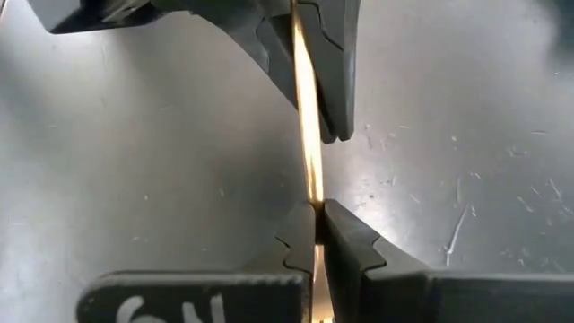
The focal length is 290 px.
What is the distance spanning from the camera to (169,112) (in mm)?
242

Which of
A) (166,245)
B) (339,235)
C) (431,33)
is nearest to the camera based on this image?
(339,235)

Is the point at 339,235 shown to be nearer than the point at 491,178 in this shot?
Yes

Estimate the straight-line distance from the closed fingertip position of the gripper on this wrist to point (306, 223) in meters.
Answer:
0.028

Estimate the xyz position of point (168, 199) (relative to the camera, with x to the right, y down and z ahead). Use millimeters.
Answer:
(-90, 27, 213)

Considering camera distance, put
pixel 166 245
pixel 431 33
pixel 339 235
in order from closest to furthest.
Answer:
pixel 339 235 < pixel 166 245 < pixel 431 33

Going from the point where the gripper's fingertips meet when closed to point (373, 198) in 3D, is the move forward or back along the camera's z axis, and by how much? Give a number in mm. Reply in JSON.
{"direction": "forward", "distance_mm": 99}

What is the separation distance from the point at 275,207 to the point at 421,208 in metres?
0.102

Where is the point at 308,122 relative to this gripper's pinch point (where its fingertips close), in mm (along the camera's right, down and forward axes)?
(-4, -34, 1)

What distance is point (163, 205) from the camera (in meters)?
0.212

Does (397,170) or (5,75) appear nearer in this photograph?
(397,170)

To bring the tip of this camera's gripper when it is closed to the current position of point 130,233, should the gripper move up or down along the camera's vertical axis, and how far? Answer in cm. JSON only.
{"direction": "down", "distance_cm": 3.2}

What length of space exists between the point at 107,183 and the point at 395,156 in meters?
0.220

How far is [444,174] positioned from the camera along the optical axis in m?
0.213

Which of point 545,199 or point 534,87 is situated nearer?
point 545,199

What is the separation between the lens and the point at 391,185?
0.692 ft

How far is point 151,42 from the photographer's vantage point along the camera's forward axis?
273 mm

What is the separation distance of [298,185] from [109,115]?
170mm

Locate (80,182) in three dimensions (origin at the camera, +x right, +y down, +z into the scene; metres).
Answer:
(-0.162, 0.016, 0.221)

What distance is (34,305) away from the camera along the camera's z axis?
0.621 feet

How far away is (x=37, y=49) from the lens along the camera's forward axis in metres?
0.276

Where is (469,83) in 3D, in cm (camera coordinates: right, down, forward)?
(15.0, -6.6, 24.2)

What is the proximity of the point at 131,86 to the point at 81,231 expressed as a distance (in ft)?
0.414

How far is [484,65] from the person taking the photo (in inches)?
9.81

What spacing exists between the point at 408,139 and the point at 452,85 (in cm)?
6.7

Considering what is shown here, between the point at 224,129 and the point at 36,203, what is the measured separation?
15.1 centimetres

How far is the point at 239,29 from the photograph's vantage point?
0.102 metres
